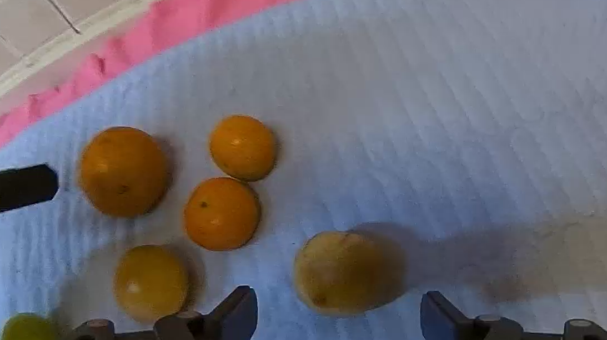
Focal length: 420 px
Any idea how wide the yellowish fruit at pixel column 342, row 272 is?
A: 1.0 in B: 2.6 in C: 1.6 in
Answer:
C
